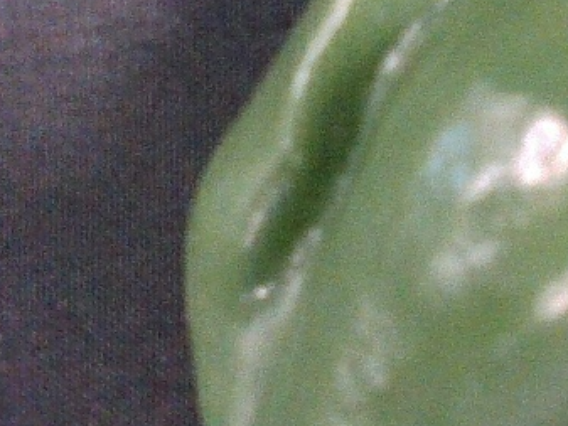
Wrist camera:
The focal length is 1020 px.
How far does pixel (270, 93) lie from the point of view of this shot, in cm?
7.1 centimetres.
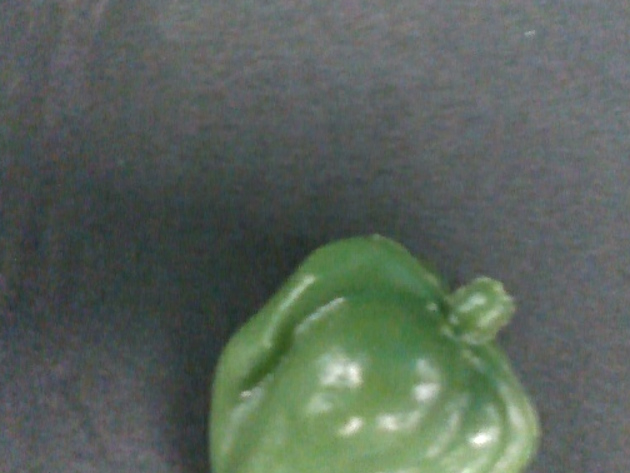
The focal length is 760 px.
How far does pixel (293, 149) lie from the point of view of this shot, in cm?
15.8 centimetres.
